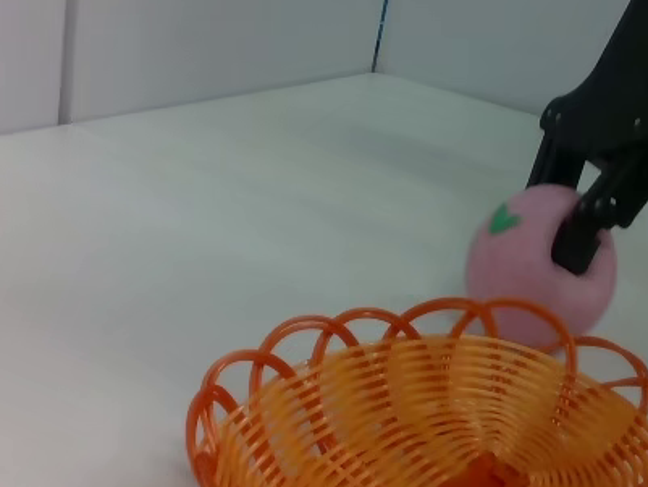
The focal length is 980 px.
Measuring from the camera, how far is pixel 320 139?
0.691 metres

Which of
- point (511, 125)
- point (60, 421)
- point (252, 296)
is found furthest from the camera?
point (511, 125)

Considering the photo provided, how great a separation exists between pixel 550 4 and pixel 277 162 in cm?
34.6

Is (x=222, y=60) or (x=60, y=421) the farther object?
(x=222, y=60)

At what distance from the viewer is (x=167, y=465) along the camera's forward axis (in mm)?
326

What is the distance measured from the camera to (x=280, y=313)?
1.421ft

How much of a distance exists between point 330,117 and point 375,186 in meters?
0.152

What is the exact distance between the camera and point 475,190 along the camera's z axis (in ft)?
2.100

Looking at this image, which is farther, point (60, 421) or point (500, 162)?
point (500, 162)

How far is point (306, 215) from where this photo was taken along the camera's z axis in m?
0.547

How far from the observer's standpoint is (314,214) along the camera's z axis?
55.2 centimetres

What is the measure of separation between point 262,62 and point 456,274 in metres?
0.324

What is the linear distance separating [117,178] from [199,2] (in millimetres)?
180

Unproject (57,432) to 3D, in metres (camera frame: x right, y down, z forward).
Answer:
(-0.087, 0.062, 0.335)

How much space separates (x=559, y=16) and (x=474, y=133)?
14.9 cm

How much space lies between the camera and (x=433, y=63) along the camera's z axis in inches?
35.68

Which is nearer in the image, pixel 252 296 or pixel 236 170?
pixel 252 296

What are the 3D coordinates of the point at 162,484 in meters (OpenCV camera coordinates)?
(-0.050, 0.076, 0.317)

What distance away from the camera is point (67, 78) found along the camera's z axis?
1.994ft

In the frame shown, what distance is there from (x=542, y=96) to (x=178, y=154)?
1.275 ft

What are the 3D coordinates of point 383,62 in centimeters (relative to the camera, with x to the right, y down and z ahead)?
(5.6, -17.1, 92.4)

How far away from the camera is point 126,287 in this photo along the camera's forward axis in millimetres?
437

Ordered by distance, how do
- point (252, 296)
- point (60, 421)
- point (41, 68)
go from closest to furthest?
point (60, 421), point (252, 296), point (41, 68)
